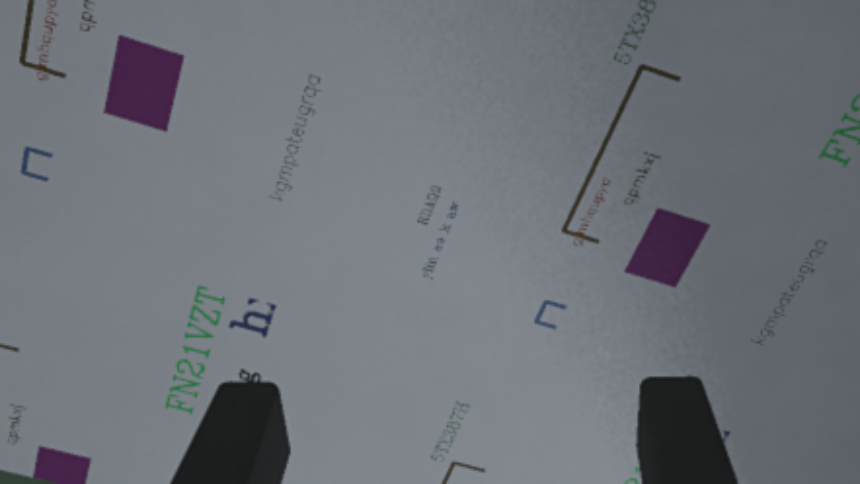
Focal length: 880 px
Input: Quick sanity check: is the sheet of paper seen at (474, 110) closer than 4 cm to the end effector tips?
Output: No.
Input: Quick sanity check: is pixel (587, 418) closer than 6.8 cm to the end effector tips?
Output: No.
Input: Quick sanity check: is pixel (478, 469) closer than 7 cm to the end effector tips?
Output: No.
